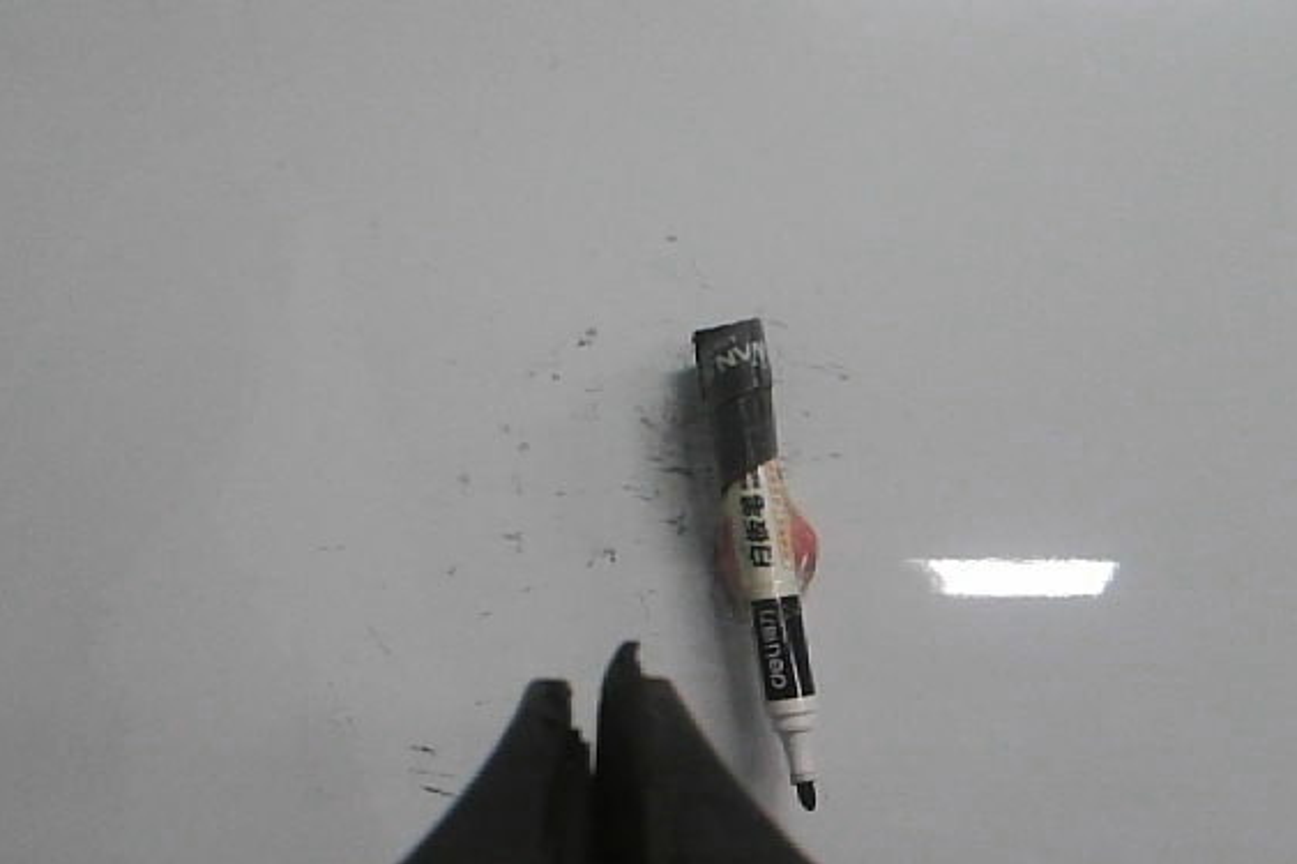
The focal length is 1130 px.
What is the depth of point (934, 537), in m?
0.352
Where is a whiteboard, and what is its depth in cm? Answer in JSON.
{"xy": [190, 323], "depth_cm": 38.2}
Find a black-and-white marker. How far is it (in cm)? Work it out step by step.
Pixel: (756, 535)
Endpoints: (714, 329), (813, 717)
Apparent size = sqrt((813 - 714)^2 + (717 - 329)^2) = 400 px
Real size: about 11.3 cm
Distance = focal length * real size / apparent size = 1130 * 11.3 / 400 = 31.9 cm
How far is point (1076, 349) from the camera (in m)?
0.358
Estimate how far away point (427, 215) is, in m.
0.381
